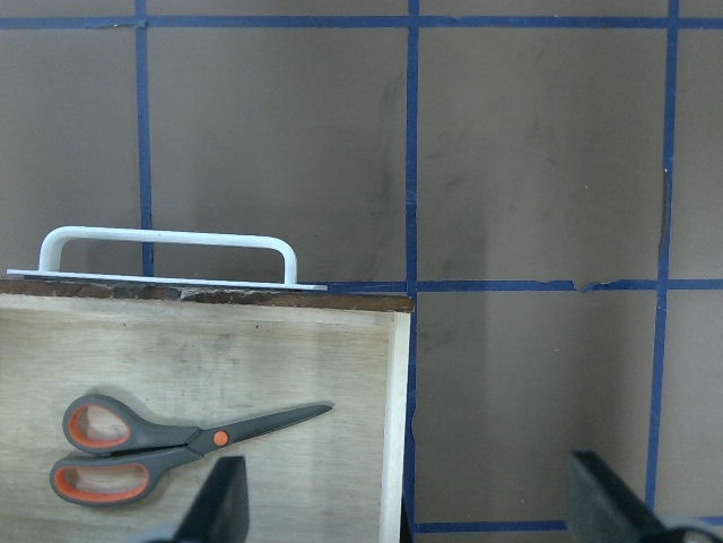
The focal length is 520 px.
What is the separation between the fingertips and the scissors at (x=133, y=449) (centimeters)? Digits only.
28.6
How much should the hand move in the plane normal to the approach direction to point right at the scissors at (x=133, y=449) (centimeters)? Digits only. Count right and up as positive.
-17.7, -8.8
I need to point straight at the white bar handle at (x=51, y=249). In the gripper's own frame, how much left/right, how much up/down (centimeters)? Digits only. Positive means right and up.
-21.8, 5.6
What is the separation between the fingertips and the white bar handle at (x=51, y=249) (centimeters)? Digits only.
29.4
